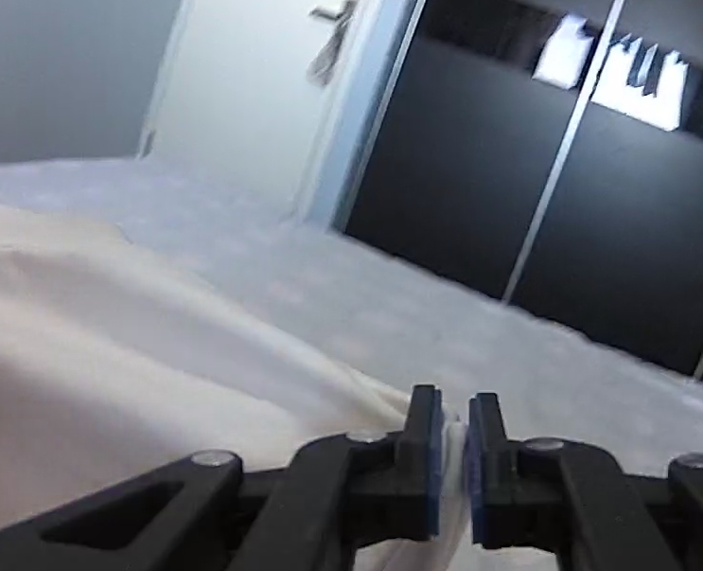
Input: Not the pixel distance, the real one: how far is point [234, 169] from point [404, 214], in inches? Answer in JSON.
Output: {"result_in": 28.4}
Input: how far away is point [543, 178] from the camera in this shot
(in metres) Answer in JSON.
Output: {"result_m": 2.379}
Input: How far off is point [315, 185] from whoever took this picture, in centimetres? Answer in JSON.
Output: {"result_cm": 266.4}
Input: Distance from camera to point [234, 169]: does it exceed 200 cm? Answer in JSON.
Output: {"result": true}
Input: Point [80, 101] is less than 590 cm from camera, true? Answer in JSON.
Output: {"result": true}
